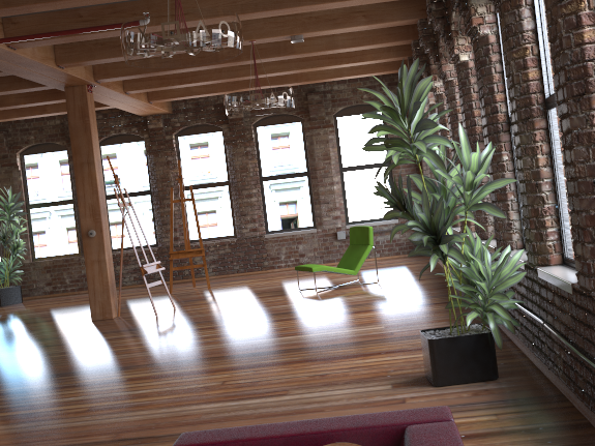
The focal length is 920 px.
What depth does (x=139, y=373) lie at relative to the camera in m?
7.70

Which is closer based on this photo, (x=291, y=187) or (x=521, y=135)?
(x=521, y=135)

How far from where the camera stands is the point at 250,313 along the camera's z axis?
35.8 feet

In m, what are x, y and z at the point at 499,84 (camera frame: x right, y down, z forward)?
(1.58, -1.09, 7.13)

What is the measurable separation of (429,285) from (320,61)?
375 centimetres

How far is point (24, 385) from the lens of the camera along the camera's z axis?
7768 millimetres

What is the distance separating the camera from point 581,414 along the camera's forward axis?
4.80 m

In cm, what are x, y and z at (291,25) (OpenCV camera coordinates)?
(-7, -223, 1028)

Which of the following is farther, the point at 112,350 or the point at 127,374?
the point at 112,350

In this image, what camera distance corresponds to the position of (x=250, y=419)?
5.58 meters

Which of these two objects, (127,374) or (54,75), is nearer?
(127,374)

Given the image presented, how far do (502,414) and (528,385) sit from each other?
66 centimetres

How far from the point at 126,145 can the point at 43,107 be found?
230 cm

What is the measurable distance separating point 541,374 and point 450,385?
59 centimetres

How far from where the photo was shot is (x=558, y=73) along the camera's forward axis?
14.7 ft

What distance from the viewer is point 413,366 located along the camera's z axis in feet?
21.6

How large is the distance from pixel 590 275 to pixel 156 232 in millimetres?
13190

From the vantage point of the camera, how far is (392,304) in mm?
10117

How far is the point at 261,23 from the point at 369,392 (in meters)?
5.59

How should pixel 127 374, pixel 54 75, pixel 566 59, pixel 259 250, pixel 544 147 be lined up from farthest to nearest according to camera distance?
pixel 259 250
pixel 54 75
pixel 127 374
pixel 544 147
pixel 566 59

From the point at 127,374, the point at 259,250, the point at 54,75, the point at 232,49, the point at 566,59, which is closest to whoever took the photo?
the point at 566,59

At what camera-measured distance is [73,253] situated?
1718 centimetres

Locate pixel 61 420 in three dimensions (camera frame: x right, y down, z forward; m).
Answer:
(-1.58, 1.32, 6.20)
